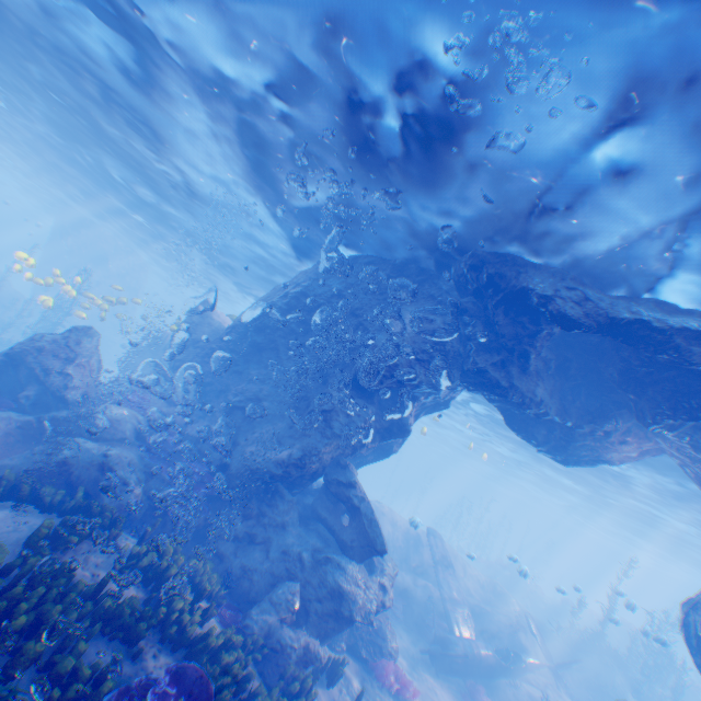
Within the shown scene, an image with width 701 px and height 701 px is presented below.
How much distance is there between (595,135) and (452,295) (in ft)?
20.6

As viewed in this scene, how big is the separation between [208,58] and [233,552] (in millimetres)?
13653

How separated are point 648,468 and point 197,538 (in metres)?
22.3

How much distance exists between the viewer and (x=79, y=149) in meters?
19.8

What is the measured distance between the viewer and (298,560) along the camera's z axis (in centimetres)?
1063

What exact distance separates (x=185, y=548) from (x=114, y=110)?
16201 mm

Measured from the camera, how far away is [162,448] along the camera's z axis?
482 inches

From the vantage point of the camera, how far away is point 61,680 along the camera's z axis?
491 cm

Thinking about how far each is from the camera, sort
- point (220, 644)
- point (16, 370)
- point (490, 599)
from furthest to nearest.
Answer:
point (490, 599), point (16, 370), point (220, 644)

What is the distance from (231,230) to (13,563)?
16.6 meters

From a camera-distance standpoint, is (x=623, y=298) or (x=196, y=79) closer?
(x=623, y=298)

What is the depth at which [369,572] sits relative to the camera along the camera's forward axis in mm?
11836

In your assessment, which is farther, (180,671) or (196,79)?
(196,79)

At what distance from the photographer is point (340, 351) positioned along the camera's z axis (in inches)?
532

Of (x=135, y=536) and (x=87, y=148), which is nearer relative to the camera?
(x=135, y=536)

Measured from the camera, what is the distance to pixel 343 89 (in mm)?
7625

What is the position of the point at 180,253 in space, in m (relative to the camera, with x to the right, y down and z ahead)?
(-14.83, -8.44, 30.52)

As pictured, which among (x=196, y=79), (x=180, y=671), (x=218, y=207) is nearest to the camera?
(x=180, y=671)

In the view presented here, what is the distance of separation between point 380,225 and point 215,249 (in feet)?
53.2

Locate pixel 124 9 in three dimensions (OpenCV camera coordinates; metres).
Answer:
(-5.66, -8.54, 8.77)

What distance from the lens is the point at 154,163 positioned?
16234mm

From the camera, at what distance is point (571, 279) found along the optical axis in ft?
28.9

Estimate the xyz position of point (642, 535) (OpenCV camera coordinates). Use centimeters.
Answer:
(3209, 2029, 3853)
